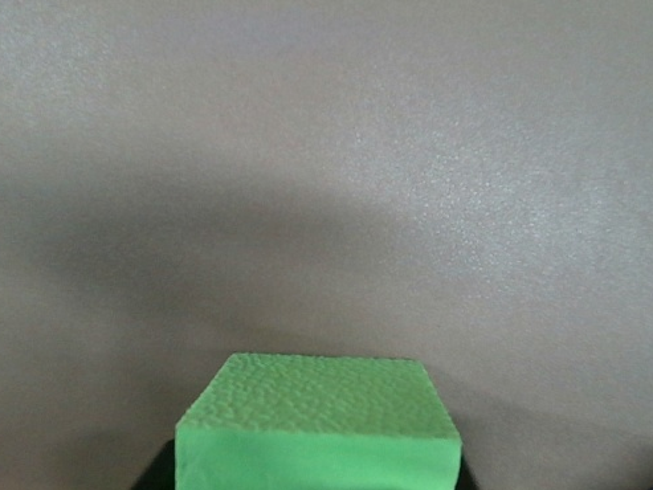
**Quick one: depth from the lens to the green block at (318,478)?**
10.3 cm

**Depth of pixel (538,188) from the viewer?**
15.7 cm

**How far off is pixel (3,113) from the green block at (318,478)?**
14.4 cm

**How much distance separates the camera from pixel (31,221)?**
16.4 cm

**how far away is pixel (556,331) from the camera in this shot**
15.9 cm

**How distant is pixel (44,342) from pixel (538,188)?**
16.4 cm

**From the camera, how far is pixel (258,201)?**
16.1 cm

